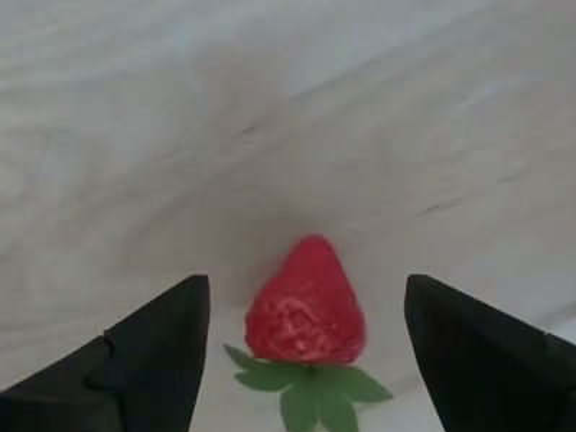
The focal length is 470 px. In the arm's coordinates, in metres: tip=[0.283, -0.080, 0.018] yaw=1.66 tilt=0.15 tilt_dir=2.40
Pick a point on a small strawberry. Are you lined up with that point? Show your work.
Small strawberry: at (306, 308)
Where the gripper would land: (312, 299)
Error right in the picture: about -0.002 m
Error up in the picture: about -0.002 m
Picture right, in the arm's axes = (cos(yaw), sin(yaw)) = (cos(1.66), sin(1.66)) = (-0.089, 0.996)
Picture up, in the arm's axes = (-sin(yaw), cos(yaw)) = (-0.996, -0.089)
Move = error right * picture right + error up * picture up = -0.002 * (-0.089, 0.996) + (-0.002) * (-0.996, -0.089) = (0.002, -0.002) m
Target = tip + move = (0.283, -0.080) + (0.002, -0.002) = (0.285, -0.082) m
Distance to move = sqrt(0.002^2 + (-0.002)^2) = 0.003 m
Lined up (within 0.02 m)? 0.003 < 0.02, so yes
